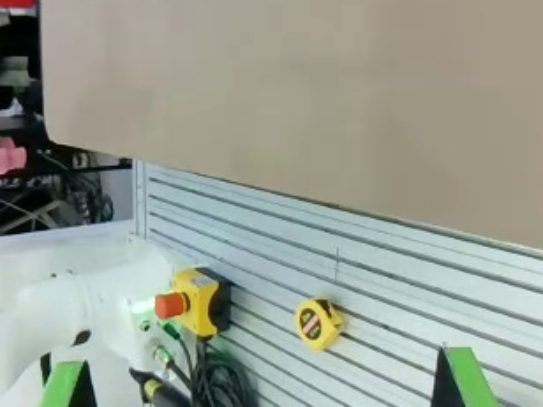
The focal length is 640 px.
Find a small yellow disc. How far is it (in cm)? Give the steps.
Location: (316, 321)
Edge pixels: (319, 298), (319, 349)
Span in pixels = 349 - 298 = 51 px
True span ≈ 6.2 cm
Depth = focal length * true span / span in pixels = 640 * 6.2 / 51 = 77.8 cm
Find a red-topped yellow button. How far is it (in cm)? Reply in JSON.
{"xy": [187, 302], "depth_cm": 90.6}
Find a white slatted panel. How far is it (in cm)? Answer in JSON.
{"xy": [431, 332], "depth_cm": 63.6}
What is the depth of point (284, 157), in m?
0.582
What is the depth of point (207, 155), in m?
0.687
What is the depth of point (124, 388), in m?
1.268
